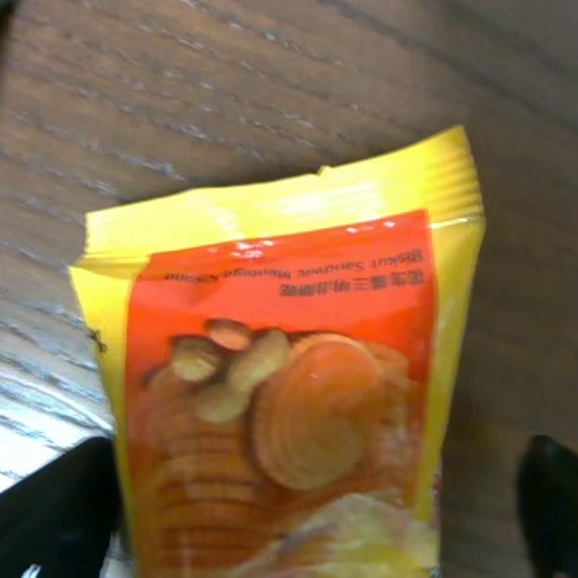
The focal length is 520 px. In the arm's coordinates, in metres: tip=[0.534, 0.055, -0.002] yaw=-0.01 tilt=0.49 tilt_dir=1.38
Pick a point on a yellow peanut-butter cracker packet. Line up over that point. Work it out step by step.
Yellow peanut-butter cracker packet: at (275, 291)
Where the gripper would land: (310, 478)
Error right in the picture ~ -0.006 m
Error up in the picture ~ 0.034 m
Picture right, in the arm's axes = (cos(yaw), sin(yaw)) = (cos(-0.01), sin(-0.01)) = (1.000, -0.010)
Picture up, in the arm's axes = (-sin(yaw), cos(yaw)) = (0.010, 1.000)
Move = error right * picture right + error up * picture up = -0.006 * (1.000, -0.010) + 0.034 * (0.010, 1.000) = (-0.006, 0.034) m
Target = tip + move = (0.534, 0.055) + (-0.006, 0.034) = (0.528, 0.089) m
Length of the move = sqrt((-0.006)**2 + 0.034**2) = 0.035 m
Already lined up (within 0.02 m)? 0.035 >= 0.02, so no
